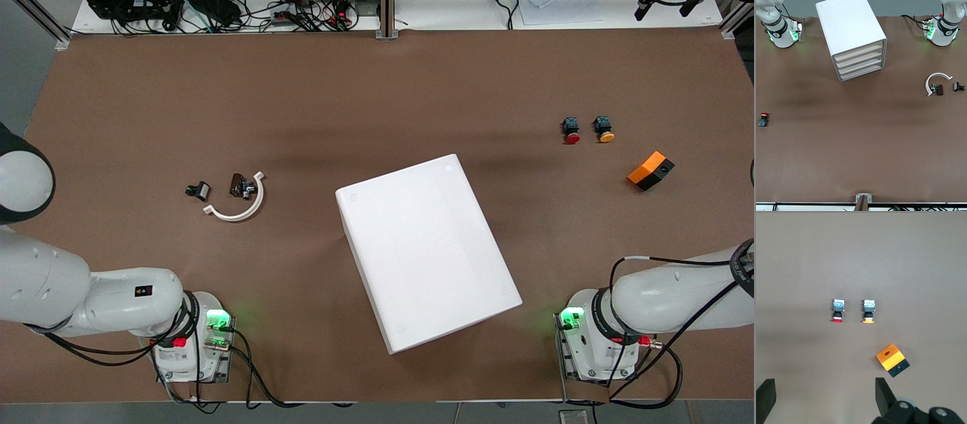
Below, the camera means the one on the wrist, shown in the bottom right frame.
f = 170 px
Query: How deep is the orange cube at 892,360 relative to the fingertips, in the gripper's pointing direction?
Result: roughly 362 mm
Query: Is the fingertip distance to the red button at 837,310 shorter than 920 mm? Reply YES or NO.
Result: YES
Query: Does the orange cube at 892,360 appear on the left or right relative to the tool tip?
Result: right
